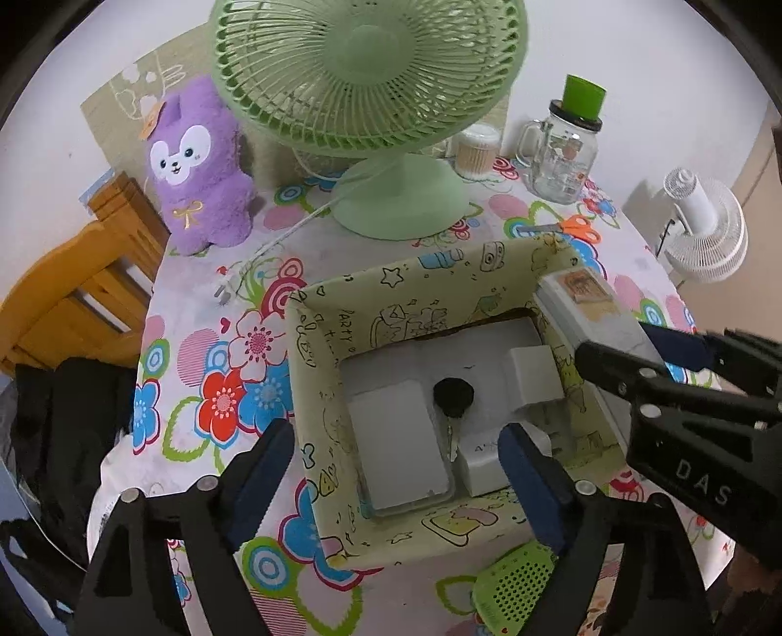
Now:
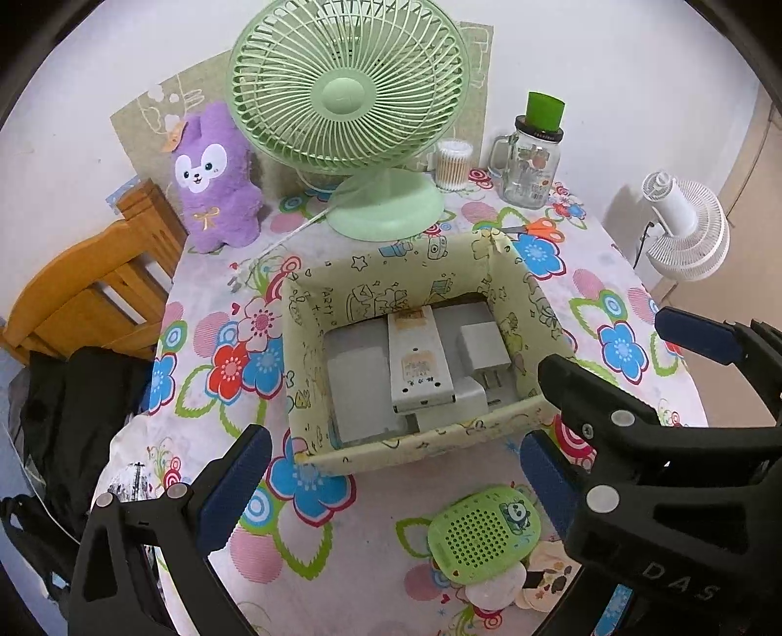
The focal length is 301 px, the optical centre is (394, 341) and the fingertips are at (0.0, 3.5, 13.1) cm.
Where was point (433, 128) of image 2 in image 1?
[475, 103]
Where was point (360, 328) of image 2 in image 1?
[384, 355]
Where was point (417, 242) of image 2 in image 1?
[466, 250]
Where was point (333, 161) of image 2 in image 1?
[348, 140]
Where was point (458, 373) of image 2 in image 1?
[503, 408]
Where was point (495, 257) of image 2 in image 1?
[555, 269]
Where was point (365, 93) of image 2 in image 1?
[399, 49]
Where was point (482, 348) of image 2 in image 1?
[533, 378]
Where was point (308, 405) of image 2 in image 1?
[335, 485]
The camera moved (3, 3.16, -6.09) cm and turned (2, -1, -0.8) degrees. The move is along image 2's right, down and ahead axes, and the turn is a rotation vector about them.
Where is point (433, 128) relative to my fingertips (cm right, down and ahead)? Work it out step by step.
Same point in image 1: (475, 103)
Lens distortion: too large to triangulate
Depth ≈ 23.3 cm
Right of the camera ≈ 3.8 cm
Down from the camera ≈ -20.3 cm
From the fingertips = (right, down, depth) - fingertips = (3.8, -20.3, 23.3) - (0.0, 3.5, 13.1) = (3.8, -23.8, 10.2) cm
Would closing now pinch that exact spot? no
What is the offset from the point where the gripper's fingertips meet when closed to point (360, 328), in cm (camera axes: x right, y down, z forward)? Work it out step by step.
Same point in image 1: (384, 355)
Lens distortion: small
Corrected for the turn = (384, 355) rotated by (-2, 1, 0.8) degrees = (389, 365)
Disparity in y = 365 - 328 = 37 px
Pixels from centre = 365 - 341 = 24 px
Depth = (focal length * move down - pixels from centre * move ahead) / disparity = (301 * 3.16 - 24 * (-6.09)) / 37 = (951.16 - (-146.16)) / 37 = 1097.32 / 37 = 29.7 cm
Right of the camera = (x - centre x) * depth / focal length = (360 - 394) * 29.7 / 301 = -3.4 cm
Down from the camera = (y - centre y) * depth / focal length = (328 - 341) * 29.7 / 301 = -1.3 cm
From the fingertips = (right, down, depth) - fingertips = (-3.4, -1.3, 29.7) - (0.0, 3.5, 13.1) = (-3.4, -4.8, 16.6) cm
Would closing now pinch that exact spot? no
